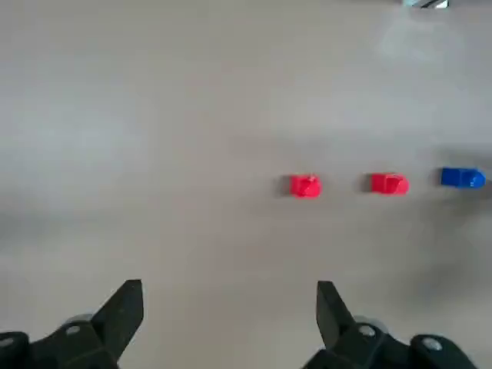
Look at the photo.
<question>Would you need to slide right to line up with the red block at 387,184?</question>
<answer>yes</answer>
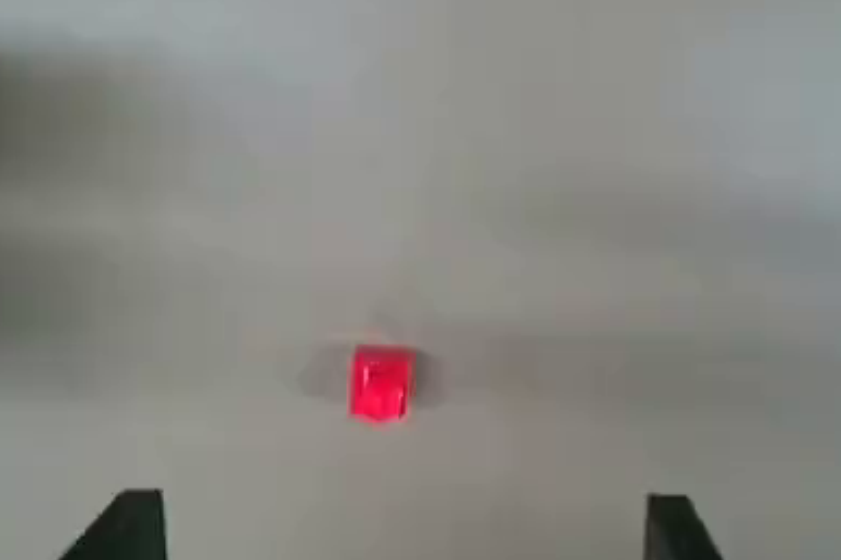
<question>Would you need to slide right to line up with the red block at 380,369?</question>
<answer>no</answer>
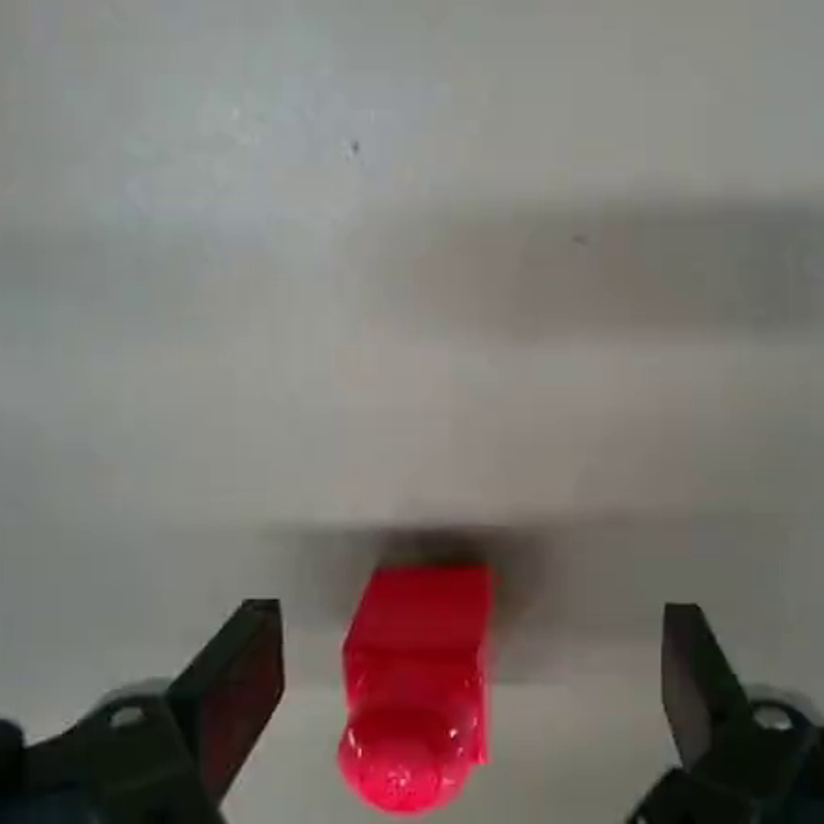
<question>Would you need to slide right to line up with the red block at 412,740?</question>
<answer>no</answer>
